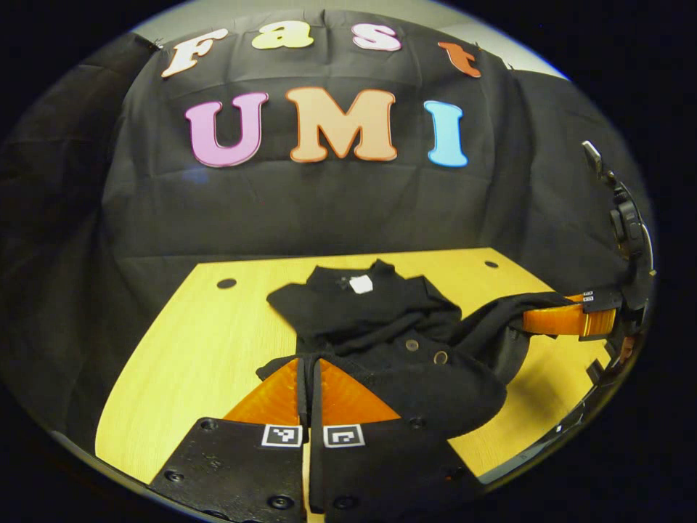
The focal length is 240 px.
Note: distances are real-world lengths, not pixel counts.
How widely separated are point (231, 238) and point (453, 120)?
924 mm

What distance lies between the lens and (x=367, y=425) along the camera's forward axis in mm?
64

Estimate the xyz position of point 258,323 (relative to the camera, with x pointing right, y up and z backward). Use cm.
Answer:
(-15.7, -12.6, -37.0)

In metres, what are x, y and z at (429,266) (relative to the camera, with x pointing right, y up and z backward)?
(0.231, -0.014, -0.624)

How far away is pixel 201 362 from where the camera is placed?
0.267 metres

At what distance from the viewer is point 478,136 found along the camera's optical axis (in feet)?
2.121

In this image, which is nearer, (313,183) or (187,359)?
(187,359)

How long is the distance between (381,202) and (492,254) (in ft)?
1.530

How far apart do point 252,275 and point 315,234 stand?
0.282 m

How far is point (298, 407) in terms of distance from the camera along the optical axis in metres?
0.080

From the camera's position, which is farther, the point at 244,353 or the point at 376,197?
the point at 376,197

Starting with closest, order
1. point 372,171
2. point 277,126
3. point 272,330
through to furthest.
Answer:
1. point 272,330
2. point 277,126
3. point 372,171

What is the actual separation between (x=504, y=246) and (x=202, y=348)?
1029 mm

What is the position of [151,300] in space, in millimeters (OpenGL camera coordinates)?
(-797, -184, -673)

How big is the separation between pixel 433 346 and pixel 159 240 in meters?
0.881

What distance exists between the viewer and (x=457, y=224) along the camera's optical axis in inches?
31.46

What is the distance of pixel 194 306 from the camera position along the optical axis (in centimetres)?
39.0

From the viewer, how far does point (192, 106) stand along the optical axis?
0.467 m

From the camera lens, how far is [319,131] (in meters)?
0.594

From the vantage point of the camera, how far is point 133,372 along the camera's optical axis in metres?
0.201

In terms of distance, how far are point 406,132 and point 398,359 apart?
0.738m

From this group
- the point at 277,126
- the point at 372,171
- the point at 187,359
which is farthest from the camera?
the point at 372,171

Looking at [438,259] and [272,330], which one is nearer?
[272,330]
